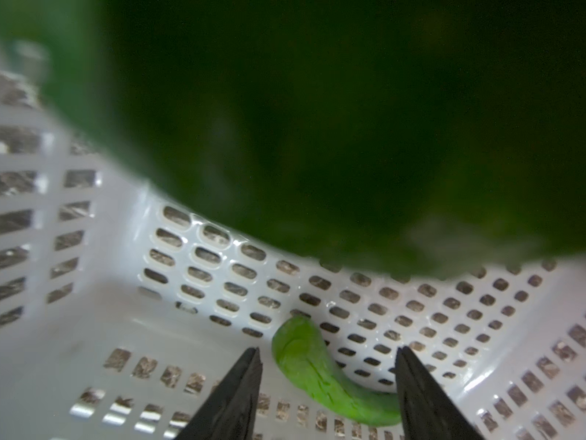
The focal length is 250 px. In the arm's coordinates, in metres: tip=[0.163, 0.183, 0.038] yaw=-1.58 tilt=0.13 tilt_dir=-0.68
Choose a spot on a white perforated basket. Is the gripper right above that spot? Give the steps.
White perforated basket: pixel (129, 297)
Spot straight below the gripper: (319, 313)
Gap right in the image ≈ -0.082 m
Gap up in the image ≈ 0.013 m
Image right, in the arm's axes = (cos(yaw), sin(yaw)) = (cos(-1.58), sin(-1.58)) = (-0.009, -1.000)
Image up, in the arm's axes = (-sin(yaw), cos(yaw)) = (1.000, -0.009)
Move = gap right · image right + gap up · image up = -0.082 · (-0.009, -1.000) + 0.013 · (1.000, -0.009) = (0.014, 0.082) m
New position = tip + move = (0.163, 0.183) + (0.014, 0.082) = (0.177, 0.265) m
Length of the move = √(0.014² + 0.082²) = 0.083 m
Lined up (within 0.02 m)? 0.083 ≥ 0.02, so no
